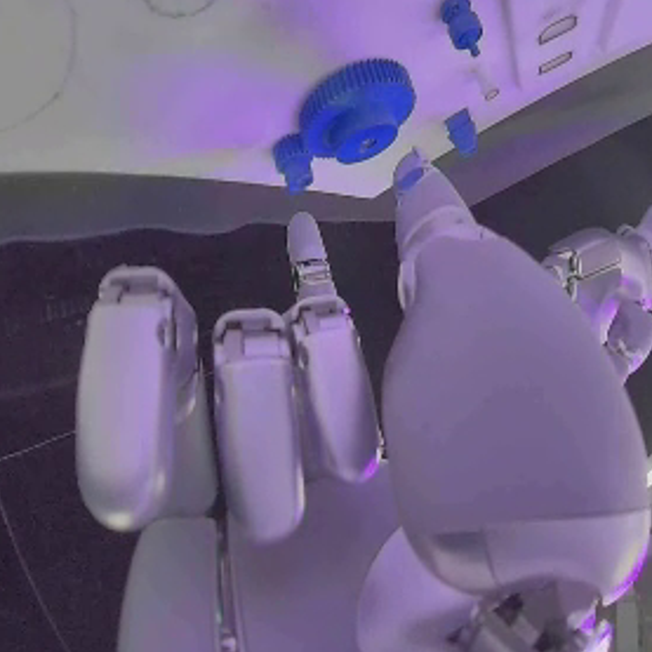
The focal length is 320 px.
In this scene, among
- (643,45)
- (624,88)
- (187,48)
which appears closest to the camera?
(187,48)

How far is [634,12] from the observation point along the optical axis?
83 mm

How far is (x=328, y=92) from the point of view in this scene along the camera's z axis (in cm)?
12.3

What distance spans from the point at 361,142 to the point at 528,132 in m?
0.25

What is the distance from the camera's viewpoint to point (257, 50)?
9.6 cm

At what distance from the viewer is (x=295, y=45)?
0.10 m

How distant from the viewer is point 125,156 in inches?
4.75

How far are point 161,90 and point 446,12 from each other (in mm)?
113

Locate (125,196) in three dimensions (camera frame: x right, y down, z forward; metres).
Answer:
(-0.109, -0.051, 0.149)

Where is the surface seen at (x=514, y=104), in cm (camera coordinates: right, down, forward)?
(14.6, -14.1, 19.5)

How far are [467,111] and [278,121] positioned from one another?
0.439 ft

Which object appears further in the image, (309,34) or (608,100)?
(608,100)

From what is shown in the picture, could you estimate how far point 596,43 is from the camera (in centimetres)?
11.9

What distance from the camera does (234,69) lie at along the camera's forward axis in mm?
101

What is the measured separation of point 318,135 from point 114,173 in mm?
99

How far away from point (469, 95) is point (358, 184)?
120 mm

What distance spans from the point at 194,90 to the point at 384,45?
0.08 m

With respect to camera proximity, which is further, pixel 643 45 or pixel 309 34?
pixel 643 45

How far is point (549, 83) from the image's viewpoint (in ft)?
0.53

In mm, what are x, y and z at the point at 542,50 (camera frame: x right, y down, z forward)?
(114, -121, 118)

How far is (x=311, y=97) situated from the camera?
0.424 ft

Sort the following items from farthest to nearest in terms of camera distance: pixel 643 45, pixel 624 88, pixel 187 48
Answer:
pixel 624 88
pixel 643 45
pixel 187 48

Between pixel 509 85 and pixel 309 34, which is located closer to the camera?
pixel 309 34
